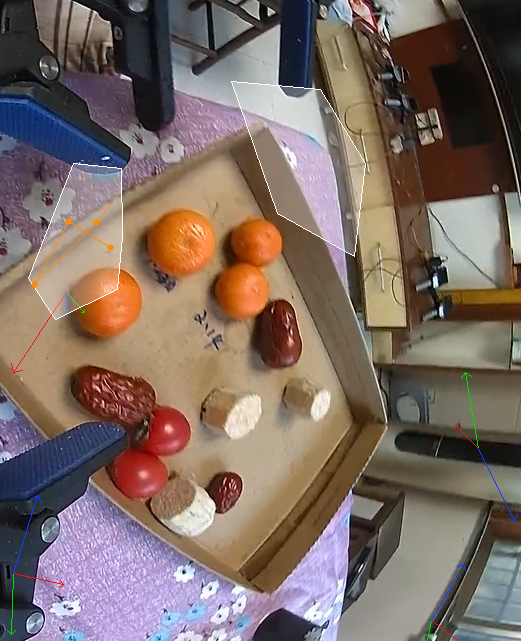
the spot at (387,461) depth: 1.849 meters
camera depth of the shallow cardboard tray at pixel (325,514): 0.295 meters
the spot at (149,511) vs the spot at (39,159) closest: the spot at (39,159)
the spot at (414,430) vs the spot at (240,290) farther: the spot at (414,430)
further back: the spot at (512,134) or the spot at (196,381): the spot at (512,134)
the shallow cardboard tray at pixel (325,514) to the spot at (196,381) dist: 0.182 meters
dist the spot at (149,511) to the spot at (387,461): 1.939 meters
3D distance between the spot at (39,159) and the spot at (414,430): 2.052 meters
